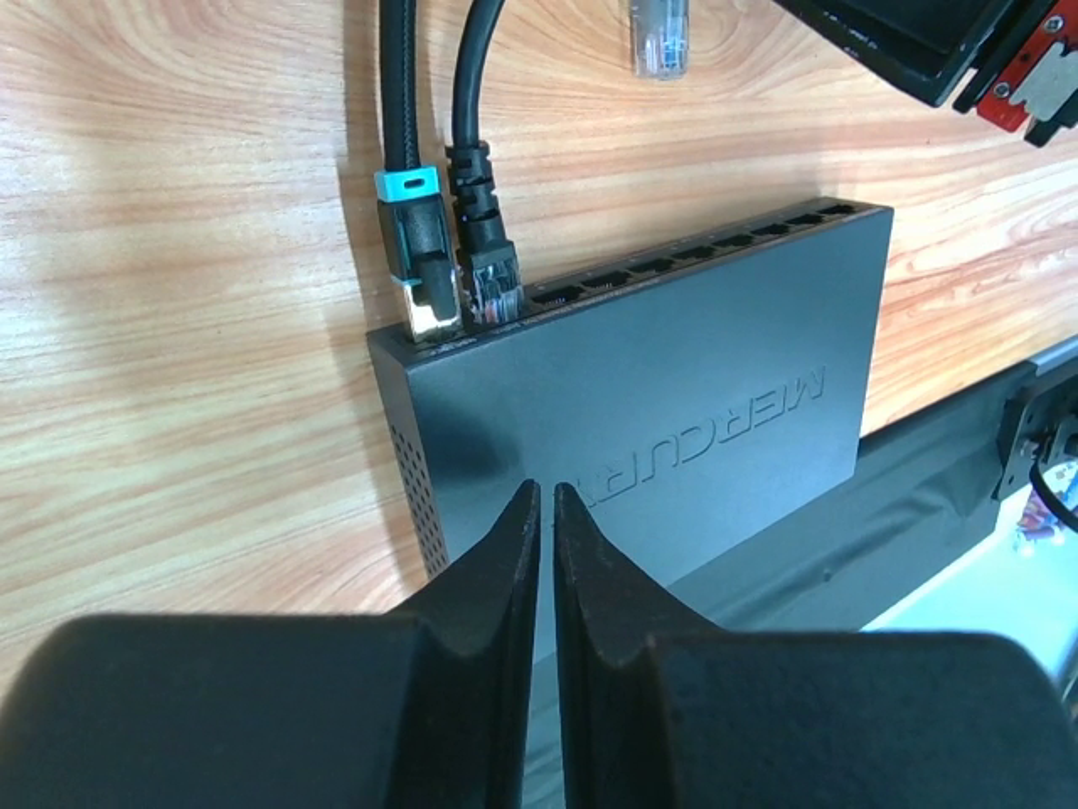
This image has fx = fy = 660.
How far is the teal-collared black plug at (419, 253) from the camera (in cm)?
13.2
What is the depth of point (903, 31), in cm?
11.4
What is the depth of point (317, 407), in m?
0.15
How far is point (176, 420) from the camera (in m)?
0.13
